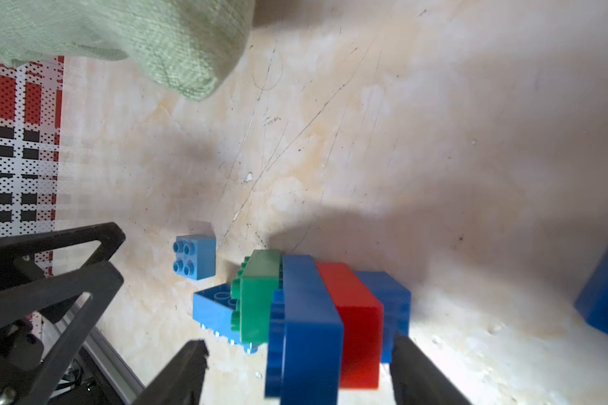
Prompt: Quick one: the blue square brick seen at (x=193, y=247) wider than 2 cm?
Response: yes

Prompt: The green brick seen at (x=257, y=282) stays put while the blue square brick seen at (x=193, y=247) is moved to it. Is that move closer to the camera or farther from the camera?
Response: closer

Prompt: Does the blue square brick seen at (x=193, y=247) need to be pushed right or left to be horizontally centred in the photo?
Response: right

